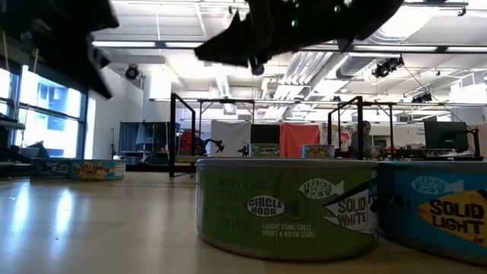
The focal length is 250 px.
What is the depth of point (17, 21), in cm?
24.7
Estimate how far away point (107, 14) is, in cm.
34.1
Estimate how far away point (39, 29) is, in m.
0.275
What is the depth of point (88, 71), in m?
0.331
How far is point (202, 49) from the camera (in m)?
0.338
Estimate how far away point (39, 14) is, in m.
0.251
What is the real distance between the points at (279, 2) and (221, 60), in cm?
10.9
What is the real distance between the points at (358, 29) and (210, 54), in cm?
21.3
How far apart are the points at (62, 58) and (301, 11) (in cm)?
31.6
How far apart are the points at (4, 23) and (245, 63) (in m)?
0.269
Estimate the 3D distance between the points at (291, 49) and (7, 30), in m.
0.316
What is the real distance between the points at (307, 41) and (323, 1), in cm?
5.3
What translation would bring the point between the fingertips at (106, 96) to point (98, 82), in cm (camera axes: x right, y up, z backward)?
-0.6, 1.7, 1.0
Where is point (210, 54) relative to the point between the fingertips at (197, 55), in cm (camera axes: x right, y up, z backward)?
2.1, -0.5, 1.8
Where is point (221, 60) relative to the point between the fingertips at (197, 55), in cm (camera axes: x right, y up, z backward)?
3.4, -0.4, -1.2
